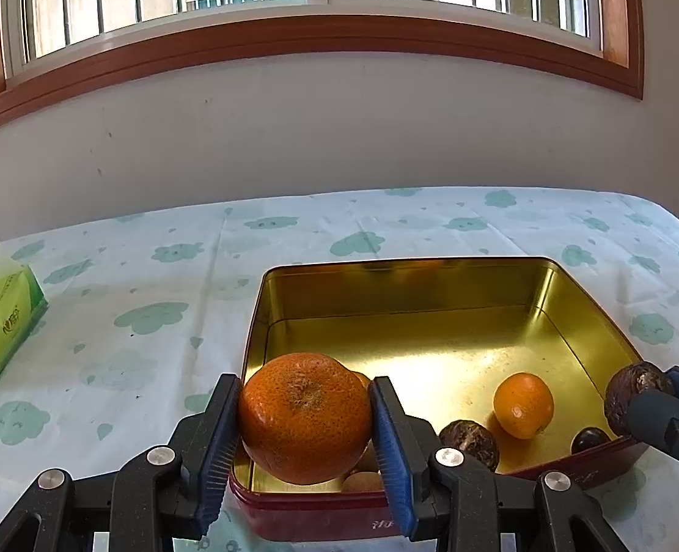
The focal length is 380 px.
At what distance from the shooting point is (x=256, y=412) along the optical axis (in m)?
0.098

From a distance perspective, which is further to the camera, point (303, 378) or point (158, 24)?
point (158, 24)

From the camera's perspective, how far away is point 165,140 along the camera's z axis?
1.917ft

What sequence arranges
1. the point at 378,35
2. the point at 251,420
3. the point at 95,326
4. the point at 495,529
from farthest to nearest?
the point at 378,35 → the point at 95,326 → the point at 251,420 → the point at 495,529

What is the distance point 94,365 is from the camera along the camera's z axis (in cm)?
24.7

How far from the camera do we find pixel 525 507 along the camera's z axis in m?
0.065

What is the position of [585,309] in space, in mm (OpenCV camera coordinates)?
(184, 23, 237)

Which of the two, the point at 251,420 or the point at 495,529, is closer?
the point at 495,529

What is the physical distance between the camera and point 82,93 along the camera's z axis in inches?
19.76

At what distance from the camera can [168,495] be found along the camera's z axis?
6.5 centimetres

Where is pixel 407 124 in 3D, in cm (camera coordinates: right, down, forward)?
(12.7, -27.3, 63.3)

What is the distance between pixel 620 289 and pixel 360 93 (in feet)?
1.643

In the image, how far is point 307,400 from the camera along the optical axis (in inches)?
3.96

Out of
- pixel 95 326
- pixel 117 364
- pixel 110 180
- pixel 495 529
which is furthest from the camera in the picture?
pixel 110 180

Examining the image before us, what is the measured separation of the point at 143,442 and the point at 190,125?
1.813 feet

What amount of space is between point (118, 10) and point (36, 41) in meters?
0.238

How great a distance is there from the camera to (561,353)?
0.839ft

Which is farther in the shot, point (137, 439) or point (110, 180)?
point (110, 180)

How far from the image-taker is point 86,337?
0.276 meters

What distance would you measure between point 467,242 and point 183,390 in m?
0.340

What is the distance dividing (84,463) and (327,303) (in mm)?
211

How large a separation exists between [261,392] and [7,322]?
305mm

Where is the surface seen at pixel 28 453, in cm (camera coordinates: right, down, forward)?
(-20.6, 11.9, 16.6)
